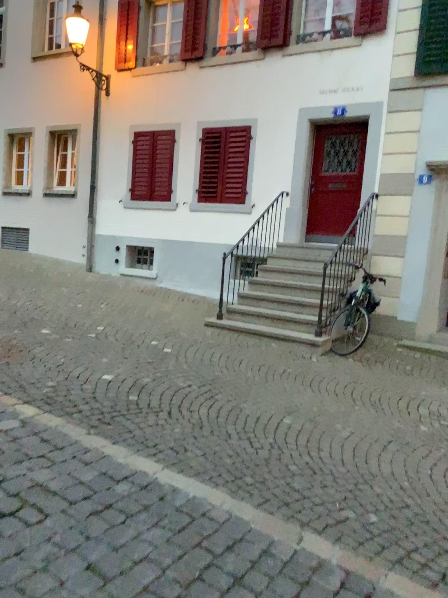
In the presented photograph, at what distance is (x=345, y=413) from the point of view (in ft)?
14.4

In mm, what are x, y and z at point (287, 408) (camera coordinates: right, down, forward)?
(556, 1011, 4305)

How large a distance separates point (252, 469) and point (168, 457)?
535mm

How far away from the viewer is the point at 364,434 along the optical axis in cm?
395

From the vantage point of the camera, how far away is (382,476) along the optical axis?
10.7 feet

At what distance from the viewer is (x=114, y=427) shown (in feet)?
11.2

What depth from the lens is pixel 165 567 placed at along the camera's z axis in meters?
2.04

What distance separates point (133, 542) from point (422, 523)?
1643 millimetres

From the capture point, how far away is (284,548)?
2.34 m

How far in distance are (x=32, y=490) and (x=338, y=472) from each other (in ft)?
6.23

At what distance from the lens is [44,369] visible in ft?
14.4

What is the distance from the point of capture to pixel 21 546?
6.63 ft

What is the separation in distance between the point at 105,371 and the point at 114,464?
5.84 feet

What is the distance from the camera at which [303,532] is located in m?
2.52

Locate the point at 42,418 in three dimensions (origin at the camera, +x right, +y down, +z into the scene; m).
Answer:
(-1.23, 0.85, 3.36)

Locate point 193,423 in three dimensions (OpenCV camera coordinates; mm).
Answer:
(-222, 979, 3721)
